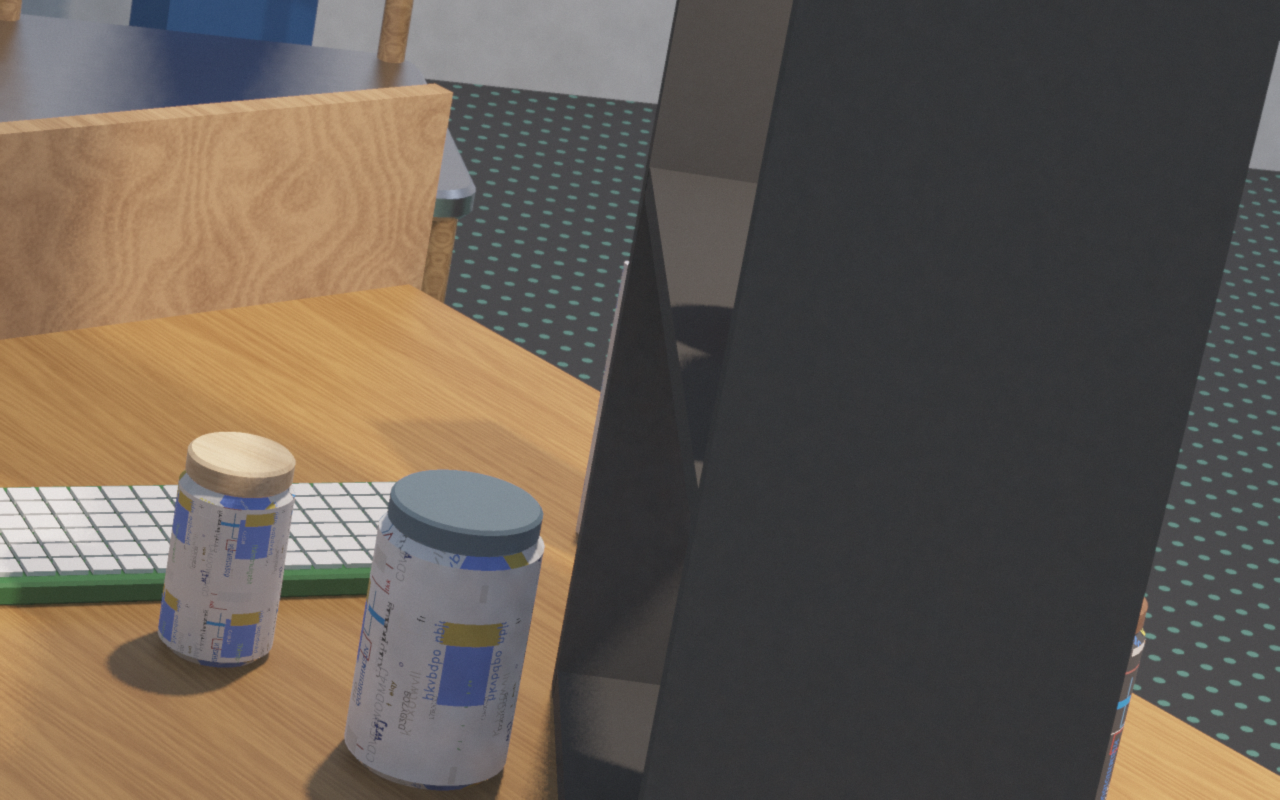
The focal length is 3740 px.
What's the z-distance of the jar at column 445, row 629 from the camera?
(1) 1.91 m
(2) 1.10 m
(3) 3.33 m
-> 1
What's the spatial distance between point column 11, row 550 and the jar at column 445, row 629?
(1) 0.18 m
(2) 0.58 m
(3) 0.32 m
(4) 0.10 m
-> 3
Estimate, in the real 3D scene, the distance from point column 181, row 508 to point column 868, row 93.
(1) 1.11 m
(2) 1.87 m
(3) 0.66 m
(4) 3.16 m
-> 3
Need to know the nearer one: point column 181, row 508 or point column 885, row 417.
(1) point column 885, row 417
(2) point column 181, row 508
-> 1
